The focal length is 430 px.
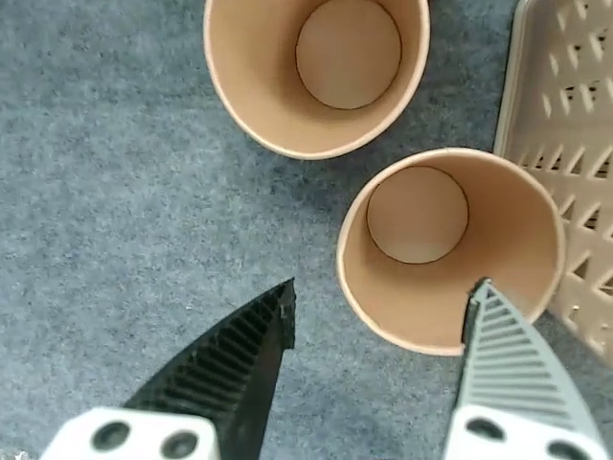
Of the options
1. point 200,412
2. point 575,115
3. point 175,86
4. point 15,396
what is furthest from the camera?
point 15,396

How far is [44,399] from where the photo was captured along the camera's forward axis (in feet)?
0.91

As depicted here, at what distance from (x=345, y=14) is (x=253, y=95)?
0.09m

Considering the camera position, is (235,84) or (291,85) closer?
(235,84)

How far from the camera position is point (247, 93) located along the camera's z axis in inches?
6.26

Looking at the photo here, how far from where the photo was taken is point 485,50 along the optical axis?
8.26 inches

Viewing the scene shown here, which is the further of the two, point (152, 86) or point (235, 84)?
point (152, 86)

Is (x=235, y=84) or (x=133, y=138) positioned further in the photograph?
(x=133, y=138)

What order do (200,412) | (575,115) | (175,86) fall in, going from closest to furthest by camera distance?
(200,412) → (575,115) → (175,86)

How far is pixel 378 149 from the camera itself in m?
0.22

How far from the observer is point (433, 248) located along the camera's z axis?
23.0cm

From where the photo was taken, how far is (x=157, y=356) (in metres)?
0.26

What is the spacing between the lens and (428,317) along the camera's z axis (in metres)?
0.17

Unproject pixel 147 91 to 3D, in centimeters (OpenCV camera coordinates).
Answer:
(-8.4, -7.4, 23.2)

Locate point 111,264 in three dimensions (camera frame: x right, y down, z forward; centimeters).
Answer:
(-11.3, 2.0, 25.3)

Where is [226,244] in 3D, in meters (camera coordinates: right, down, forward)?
(-0.044, 0.008, 0.243)

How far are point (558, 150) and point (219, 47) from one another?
126 millimetres

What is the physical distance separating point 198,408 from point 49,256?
216mm

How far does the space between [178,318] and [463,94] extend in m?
0.20

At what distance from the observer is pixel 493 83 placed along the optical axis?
0.21 metres

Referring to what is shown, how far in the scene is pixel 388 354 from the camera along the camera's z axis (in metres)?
0.24

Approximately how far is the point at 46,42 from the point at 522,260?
25.7cm

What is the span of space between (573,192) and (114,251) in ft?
0.75
